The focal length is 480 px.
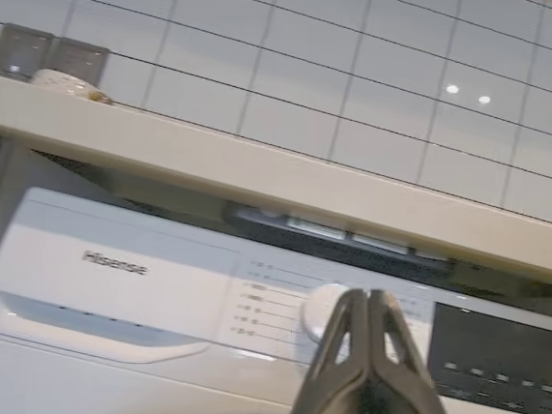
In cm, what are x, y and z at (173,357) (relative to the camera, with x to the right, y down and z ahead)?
(-8.5, 12.7, 41.2)

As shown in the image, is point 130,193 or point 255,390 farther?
point 130,193

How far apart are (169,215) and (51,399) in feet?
0.588

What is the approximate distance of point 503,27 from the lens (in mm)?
920

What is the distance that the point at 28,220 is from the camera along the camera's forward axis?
45.2 cm

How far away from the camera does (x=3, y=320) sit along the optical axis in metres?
0.429

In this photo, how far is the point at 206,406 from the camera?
40.2cm

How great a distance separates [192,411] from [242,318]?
8.5 centimetres

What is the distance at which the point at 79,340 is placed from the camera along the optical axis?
1.382 ft

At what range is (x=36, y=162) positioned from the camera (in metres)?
0.473

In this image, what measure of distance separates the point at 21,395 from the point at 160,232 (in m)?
0.170

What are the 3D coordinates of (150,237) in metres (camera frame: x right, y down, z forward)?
(-0.108, 0.028, 0.443)

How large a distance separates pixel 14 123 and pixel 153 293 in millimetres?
181

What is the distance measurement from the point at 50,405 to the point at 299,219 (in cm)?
25.5

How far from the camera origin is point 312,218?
16.74 inches

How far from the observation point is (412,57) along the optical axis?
0.925m

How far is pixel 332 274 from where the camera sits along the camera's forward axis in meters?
0.422

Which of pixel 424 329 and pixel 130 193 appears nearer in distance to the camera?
pixel 424 329

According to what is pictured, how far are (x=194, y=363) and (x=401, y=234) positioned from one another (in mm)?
206

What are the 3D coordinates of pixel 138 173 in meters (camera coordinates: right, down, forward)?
(-0.117, -0.027, 0.442)
